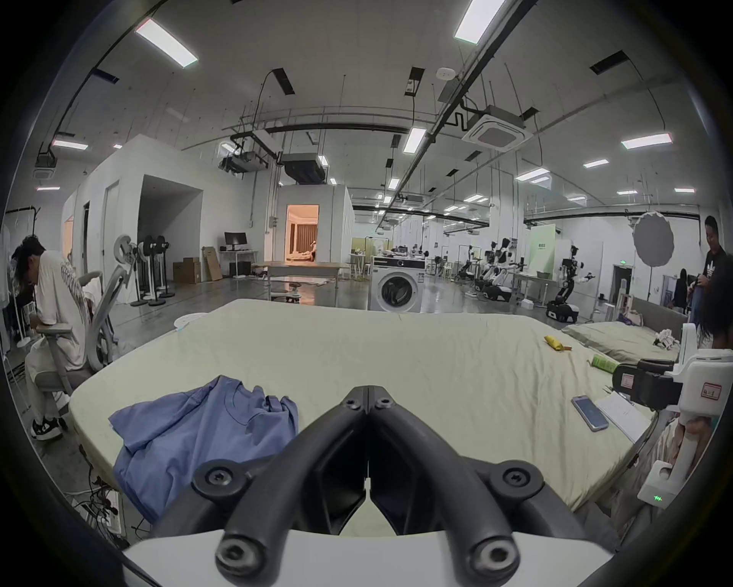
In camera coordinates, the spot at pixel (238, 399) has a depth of 0.38 metres.
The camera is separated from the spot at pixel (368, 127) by 3.87 metres.
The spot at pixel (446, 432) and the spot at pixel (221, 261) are 6.49 metres apart.
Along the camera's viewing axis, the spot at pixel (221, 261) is 5.14 metres out.
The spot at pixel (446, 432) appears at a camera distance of 0.38 metres.
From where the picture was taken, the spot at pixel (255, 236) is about 6.16 metres away.
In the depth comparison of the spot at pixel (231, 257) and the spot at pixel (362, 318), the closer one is the spot at pixel (362, 318).
